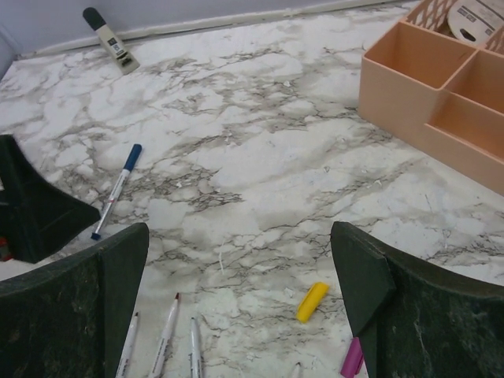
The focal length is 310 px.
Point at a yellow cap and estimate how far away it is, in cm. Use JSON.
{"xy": [319, 289], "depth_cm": 29.1}
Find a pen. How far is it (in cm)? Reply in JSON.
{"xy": [167, 332], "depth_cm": 30.7}
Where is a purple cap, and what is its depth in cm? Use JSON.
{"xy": [350, 365], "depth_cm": 25.8}
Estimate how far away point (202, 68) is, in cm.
49.4
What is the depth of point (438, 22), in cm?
38.4
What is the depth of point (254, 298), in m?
0.311
